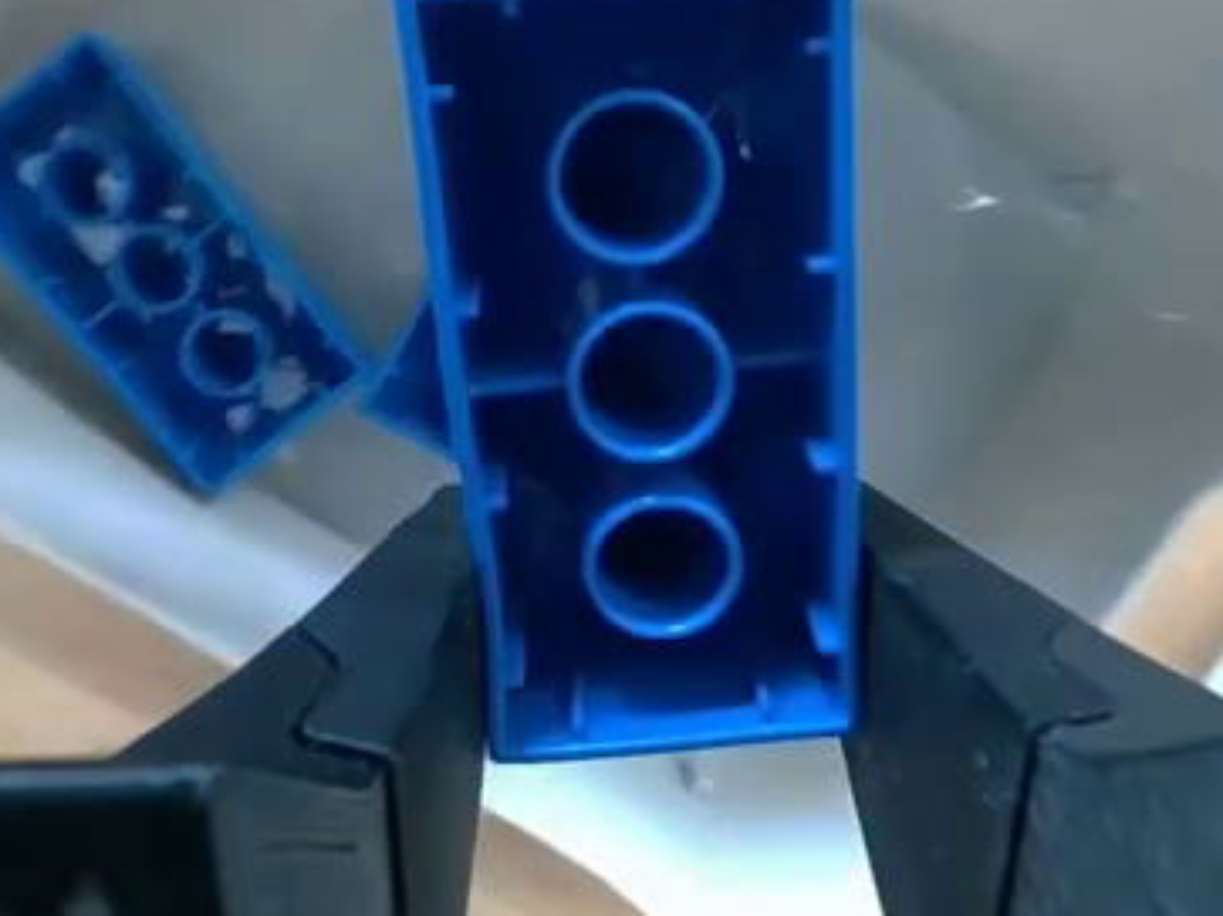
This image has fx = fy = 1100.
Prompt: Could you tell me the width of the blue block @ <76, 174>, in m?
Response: 0.032 metres

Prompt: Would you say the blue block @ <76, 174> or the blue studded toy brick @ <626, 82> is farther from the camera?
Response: the blue block

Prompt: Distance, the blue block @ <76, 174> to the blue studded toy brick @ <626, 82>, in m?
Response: 0.108 metres

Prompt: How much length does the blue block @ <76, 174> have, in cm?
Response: 6.4 centimetres

